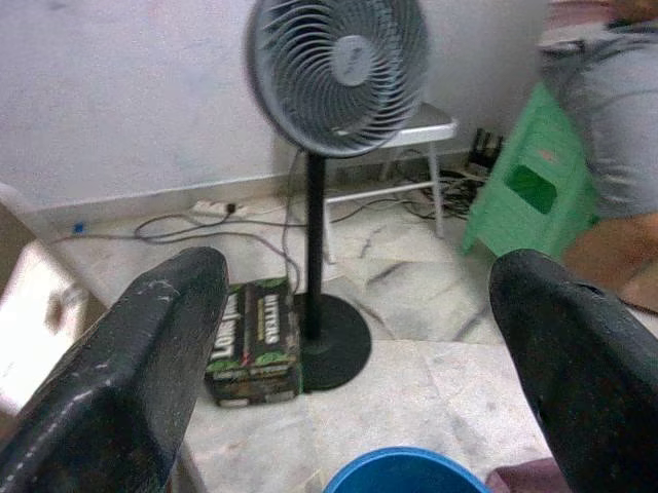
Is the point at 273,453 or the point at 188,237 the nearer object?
the point at 273,453

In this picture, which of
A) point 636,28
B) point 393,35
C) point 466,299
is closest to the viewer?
point 393,35

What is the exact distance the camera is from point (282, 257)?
3.987ft

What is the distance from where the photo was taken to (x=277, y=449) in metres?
0.82

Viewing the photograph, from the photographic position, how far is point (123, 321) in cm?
6.3

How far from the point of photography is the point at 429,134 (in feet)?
3.63

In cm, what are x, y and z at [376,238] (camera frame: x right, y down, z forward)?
(14.0, -3.2, 129.8)

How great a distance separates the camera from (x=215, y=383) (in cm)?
80.6

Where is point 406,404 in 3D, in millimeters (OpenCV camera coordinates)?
(160, 330, 894)

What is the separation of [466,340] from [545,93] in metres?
0.61

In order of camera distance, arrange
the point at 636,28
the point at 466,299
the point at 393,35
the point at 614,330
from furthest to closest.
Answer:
the point at 466,299
the point at 636,28
the point at 393,35
the point at 614,330

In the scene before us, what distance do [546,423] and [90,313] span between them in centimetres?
27.9

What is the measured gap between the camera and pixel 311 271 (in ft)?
2.84

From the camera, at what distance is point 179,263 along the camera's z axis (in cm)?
8.5

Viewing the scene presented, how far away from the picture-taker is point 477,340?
1025 mm

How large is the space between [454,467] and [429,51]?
0.57 meters

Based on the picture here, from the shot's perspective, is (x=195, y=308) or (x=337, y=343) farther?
(x=337, y=343)

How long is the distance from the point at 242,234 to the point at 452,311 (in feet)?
2.14

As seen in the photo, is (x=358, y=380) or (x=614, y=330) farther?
(x=358, y=380)

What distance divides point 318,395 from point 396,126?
0.59 metres

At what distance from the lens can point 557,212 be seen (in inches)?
37.76

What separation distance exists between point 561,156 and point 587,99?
0.17 meters

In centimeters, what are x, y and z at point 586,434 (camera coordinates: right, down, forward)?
(4.1, 2.9, 6.6)
